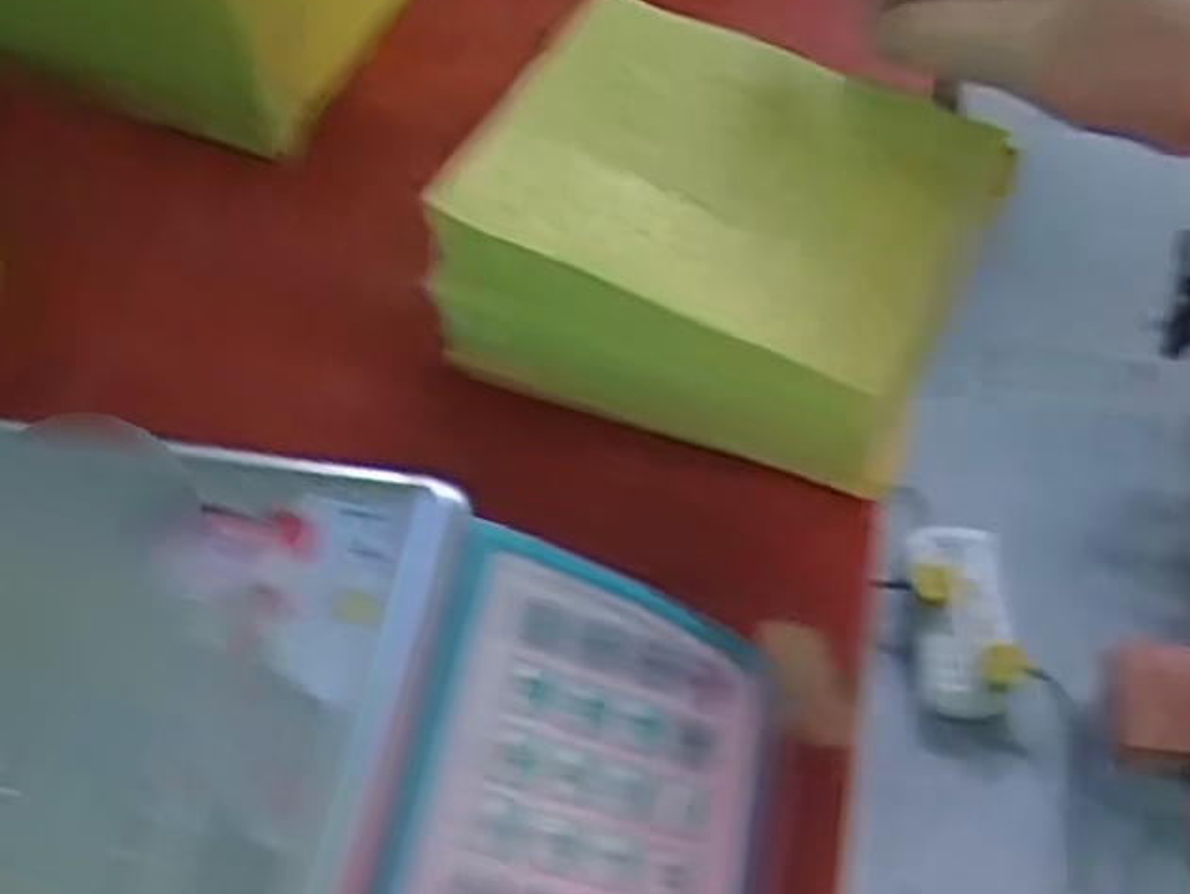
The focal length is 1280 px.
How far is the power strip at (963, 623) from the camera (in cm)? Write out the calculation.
Edges: (953, 526), (975, 722)
Real span ≈ 21.8 cm
Span in the image = √((975 - 953)² + (722 - 526)²) = 197 px
Distance = focal length × real span / span in the image = 1280 × 21.8 / 197 = 141.6 cm
